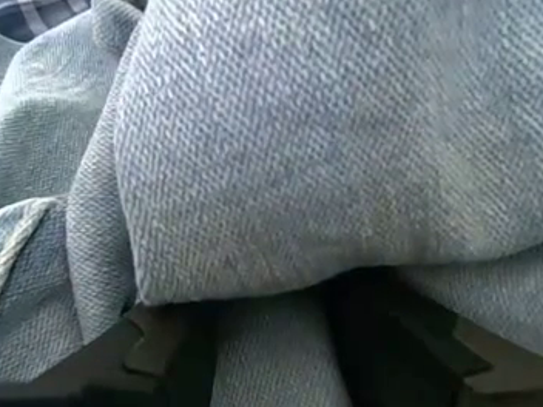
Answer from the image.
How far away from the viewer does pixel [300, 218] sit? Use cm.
6.8

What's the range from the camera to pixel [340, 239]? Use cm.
7.0

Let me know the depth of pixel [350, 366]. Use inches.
3.7

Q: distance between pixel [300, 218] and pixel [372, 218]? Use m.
0.010

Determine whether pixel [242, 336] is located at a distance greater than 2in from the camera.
Yes

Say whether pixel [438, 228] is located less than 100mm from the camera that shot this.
Yes

